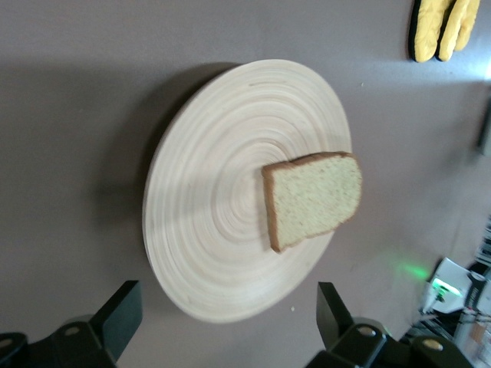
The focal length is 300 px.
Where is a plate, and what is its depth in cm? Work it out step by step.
Location: (208, 215)
Opposite edges: (214, 322), (272, 60)
Size in pixels = sqrt((272 - 214)^2 + (322 - 60)^2) = 268 px
True size: about 30.5 cm
Distance from the camera = focal length * true size / size in pixels = 300 * 30.5 / 268 = 34.1 cm
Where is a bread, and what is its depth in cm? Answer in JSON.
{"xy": [314, 196], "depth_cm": 39.5}
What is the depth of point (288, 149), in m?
0.381
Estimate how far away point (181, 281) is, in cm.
31.1
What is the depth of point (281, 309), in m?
0.504
